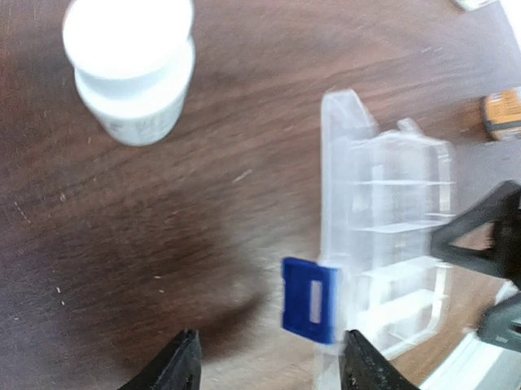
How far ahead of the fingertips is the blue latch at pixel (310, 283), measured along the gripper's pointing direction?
0.009 meters

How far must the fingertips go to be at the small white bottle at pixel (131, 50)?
0.101 meters

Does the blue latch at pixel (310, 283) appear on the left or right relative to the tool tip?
Right

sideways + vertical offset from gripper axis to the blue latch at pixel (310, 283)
0.014 meters right; 0.024 meters up

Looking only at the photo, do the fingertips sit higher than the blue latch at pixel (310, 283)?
No

